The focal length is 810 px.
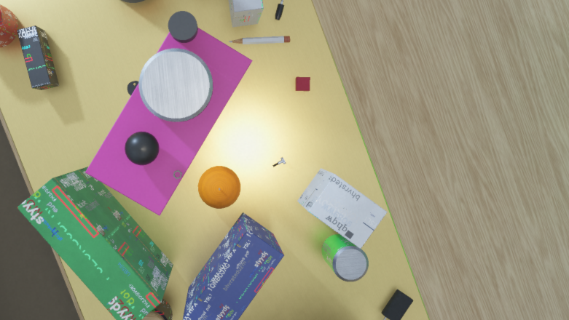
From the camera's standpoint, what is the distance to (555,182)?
6.468ft

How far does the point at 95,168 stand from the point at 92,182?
0.804 ft

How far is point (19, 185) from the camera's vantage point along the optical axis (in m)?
1.81

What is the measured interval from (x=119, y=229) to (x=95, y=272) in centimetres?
12.8

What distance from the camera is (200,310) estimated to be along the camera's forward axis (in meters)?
1.08

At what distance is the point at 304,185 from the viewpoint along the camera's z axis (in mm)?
1299

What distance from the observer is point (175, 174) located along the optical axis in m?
0.97

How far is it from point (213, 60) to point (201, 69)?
4.0cm

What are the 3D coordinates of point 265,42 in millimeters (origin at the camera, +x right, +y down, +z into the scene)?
(-30, -185, 1276)

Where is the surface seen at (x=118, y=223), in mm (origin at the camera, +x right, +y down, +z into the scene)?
(-235, 90, 1146)

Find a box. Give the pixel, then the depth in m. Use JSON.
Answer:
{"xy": [342, 207], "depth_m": 1.141}

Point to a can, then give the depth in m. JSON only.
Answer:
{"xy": [175, 85], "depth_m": 0.932}

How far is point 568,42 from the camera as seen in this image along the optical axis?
1959mm

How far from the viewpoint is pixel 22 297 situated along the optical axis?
154.0 centimetres

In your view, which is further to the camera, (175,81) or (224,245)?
(224,245)

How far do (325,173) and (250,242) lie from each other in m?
0.20

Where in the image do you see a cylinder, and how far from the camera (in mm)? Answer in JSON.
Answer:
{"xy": [183, 26], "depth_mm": 931}

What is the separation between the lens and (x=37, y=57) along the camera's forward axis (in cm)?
119.2

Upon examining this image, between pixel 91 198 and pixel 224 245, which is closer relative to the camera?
pixel 91 198

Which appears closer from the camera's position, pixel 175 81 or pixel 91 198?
pixel 175 81
